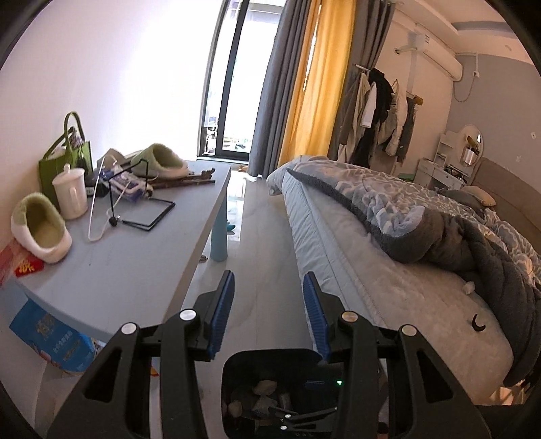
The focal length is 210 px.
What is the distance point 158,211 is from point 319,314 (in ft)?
1.432

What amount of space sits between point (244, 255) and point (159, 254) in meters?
0.726

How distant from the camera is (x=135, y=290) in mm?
247

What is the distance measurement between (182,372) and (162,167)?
1.887 ft

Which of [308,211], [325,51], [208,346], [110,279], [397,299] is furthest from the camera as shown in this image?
[325,51]

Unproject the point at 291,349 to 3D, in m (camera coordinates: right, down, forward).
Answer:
(0.049, 0.264, 0.382)

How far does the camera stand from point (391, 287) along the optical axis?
1.178ft

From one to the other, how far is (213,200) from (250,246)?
61.2 centimetres

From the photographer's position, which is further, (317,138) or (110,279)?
(317,138)

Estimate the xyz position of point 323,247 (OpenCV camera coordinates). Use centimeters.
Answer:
(15.8, 6.5, 58.6)

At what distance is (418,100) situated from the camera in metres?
1.529

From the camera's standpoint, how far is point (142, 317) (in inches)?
8.46

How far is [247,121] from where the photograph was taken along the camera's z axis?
6.736ft

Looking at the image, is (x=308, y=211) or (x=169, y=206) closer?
(x=169, y=206)

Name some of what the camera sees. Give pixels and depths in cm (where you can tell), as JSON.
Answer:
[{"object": "green bag", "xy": [64, 159]}, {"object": "grey-blue table", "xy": [135, 263], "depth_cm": 28.9}, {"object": "white mug", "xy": [69, 192]}, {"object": "bed", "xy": [372, 270], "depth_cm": 40.6}]

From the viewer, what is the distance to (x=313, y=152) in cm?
190.7

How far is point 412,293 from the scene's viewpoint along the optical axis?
0.342 metres

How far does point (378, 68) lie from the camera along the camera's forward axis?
1.488m
